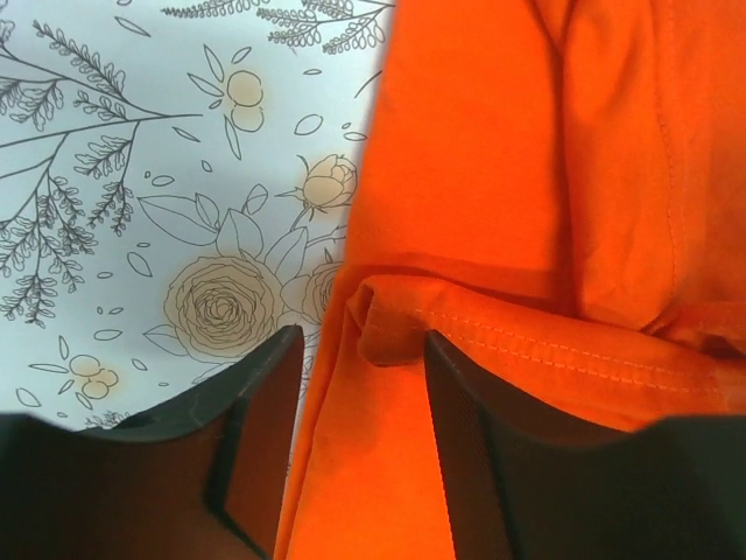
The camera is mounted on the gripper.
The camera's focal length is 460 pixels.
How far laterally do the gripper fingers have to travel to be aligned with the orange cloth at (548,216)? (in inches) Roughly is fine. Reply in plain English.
Roughly 3 in to the right for the orange cloth.

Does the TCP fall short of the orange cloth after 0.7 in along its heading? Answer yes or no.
yes

